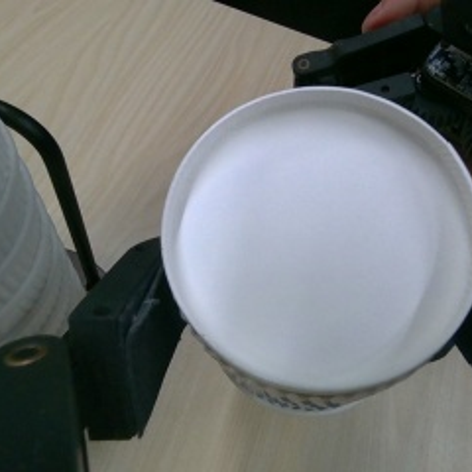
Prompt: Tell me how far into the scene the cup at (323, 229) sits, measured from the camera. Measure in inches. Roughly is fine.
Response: 3 inches

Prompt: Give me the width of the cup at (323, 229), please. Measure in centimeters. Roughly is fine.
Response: 6 centimeters

